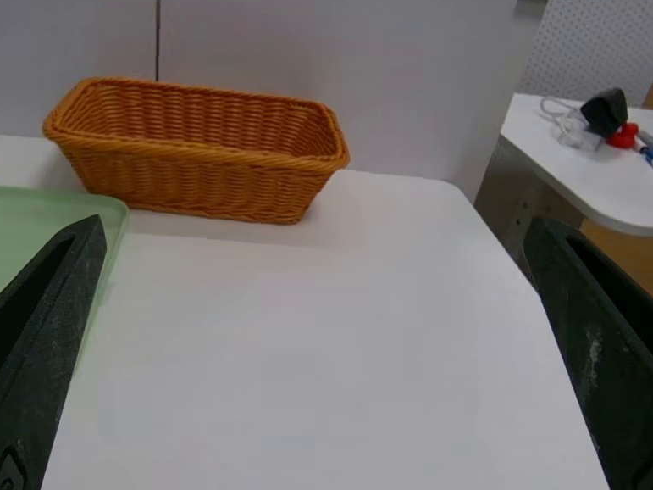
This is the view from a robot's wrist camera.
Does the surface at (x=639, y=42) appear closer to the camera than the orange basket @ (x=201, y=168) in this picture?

Nope.

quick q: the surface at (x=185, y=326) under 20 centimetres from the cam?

Nope.

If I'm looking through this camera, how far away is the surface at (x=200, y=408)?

0.353 metres from the camera.

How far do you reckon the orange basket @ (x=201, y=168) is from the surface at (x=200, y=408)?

That's roughly 0.245 metres.

